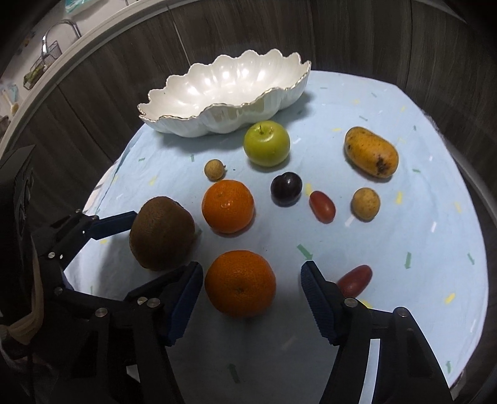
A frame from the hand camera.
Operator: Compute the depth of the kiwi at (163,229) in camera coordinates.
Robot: The depth is 0.13 metres.
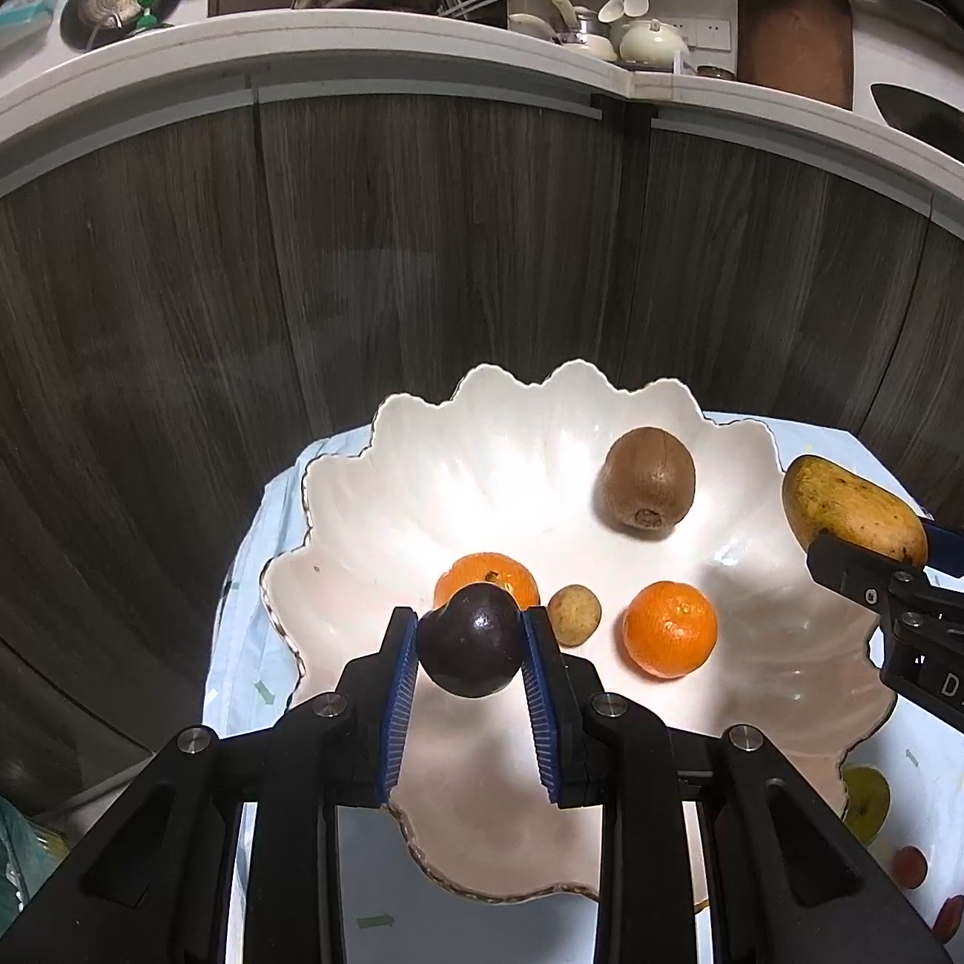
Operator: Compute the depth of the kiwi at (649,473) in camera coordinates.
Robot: The depth is 0.23 metres.
